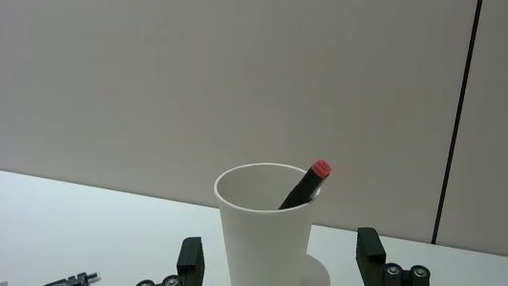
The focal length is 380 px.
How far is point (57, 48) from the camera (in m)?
0.471
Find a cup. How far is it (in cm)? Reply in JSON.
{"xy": [265, 239], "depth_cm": 27.5}
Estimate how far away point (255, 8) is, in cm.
37.8
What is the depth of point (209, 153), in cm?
45.9
